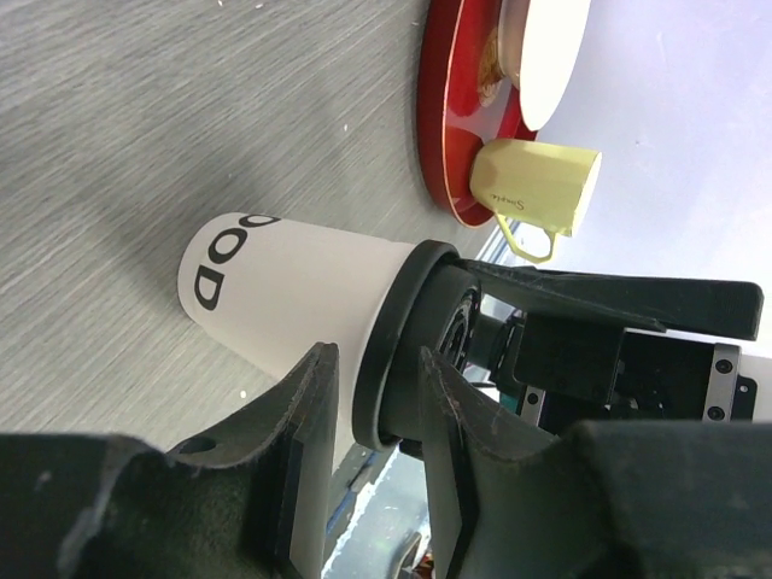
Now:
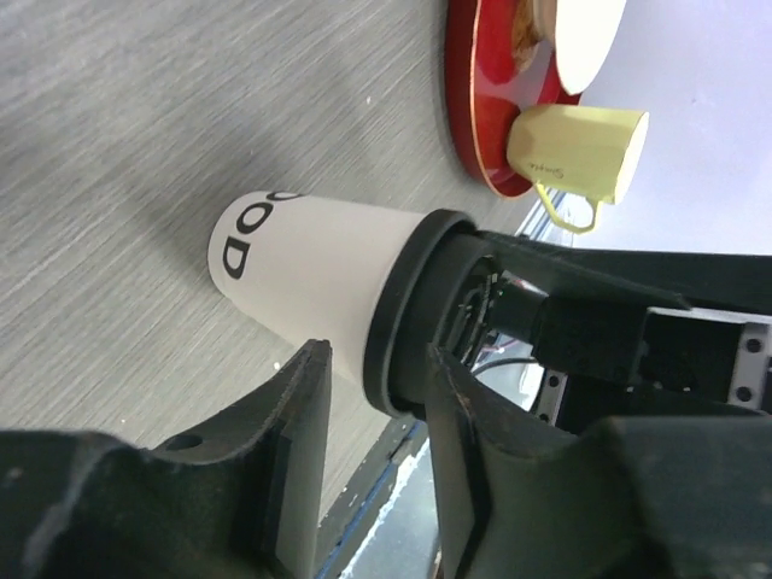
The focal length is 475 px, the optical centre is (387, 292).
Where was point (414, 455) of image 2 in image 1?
[372, 482]
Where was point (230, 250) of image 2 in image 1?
[203, 279]
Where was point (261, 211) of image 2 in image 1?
[234, 239]
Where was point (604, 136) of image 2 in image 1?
[563, 172]
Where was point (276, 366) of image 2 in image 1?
[243, 394]
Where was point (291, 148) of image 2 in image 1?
[269, 173]
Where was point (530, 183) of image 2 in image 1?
[491, 213]
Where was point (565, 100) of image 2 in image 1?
[523, 136]
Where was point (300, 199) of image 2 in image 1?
[277, 224]
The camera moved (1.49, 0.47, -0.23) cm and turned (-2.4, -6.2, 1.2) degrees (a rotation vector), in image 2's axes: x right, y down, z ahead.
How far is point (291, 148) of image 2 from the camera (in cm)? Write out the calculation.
In image 1: (269, 173)
Lens distortion: small
Without the rotation = (269, 173) rotated by (2.4, 6.2, -1.2) degrees = (319, 156)
Disparity in x = 319 - 291 = 28 px
Pixels from centre = 319 - 387 = -68 px
Depth = (focal length * move right - pixels from centre * move ahead) / disparity = (475 * 1.49 - (-68) * (-0.23)) / 28 = (707.75 - 15.64) / 28 = 692.11 / 28 = 24.7 cm
